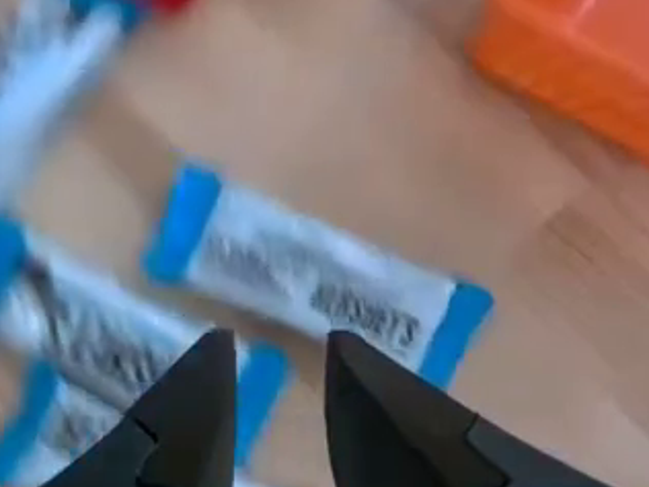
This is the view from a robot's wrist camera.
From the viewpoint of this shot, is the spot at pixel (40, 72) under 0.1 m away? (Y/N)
N
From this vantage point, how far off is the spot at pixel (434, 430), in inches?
The spot at pixel (434, 430) sits about 3.0 in away.
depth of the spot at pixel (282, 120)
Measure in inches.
7.8 in.
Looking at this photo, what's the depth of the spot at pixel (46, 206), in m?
Close to 0.187 m.
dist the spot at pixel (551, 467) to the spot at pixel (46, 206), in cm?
I'd say 16.0 cm.
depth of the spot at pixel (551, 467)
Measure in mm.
69 mm or so.
